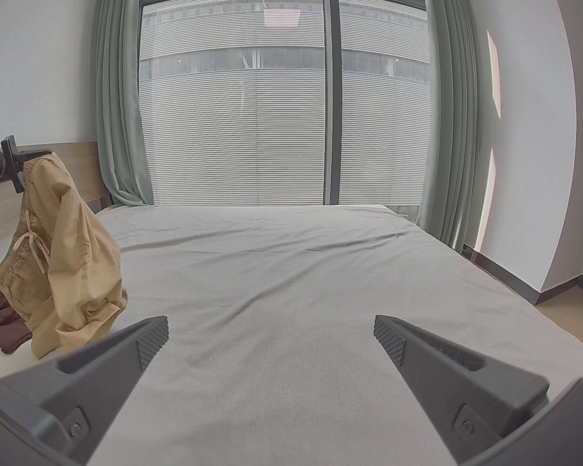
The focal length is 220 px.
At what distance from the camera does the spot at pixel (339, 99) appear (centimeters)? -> 127.7 cm.
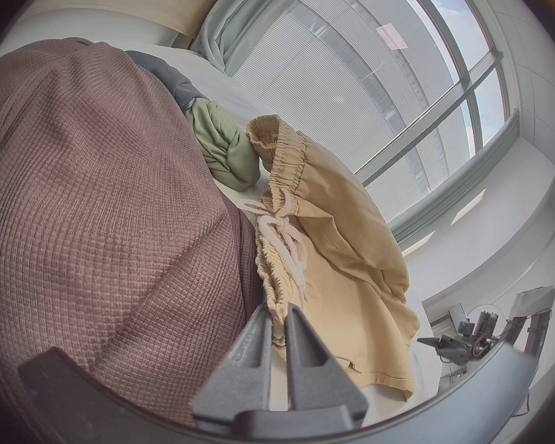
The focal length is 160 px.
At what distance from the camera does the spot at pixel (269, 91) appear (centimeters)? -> 90.5 cm.
